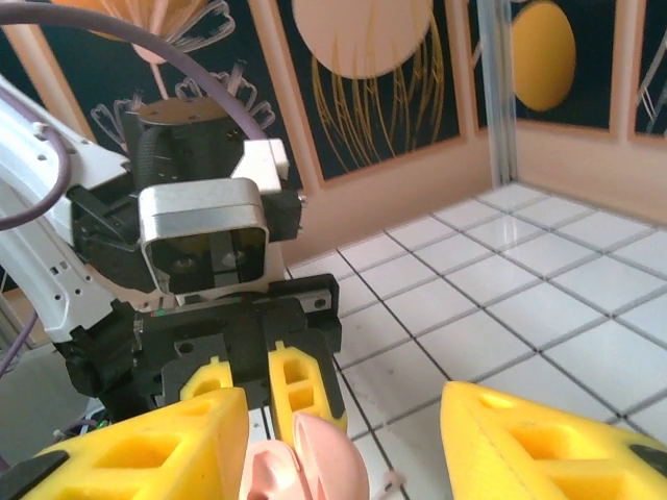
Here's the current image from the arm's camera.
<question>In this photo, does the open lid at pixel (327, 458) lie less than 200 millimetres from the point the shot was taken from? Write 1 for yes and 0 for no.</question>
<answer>1</answer>
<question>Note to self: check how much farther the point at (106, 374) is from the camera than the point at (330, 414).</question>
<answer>~272 millimetres</answer>
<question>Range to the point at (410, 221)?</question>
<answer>~819 millimetres</answer>
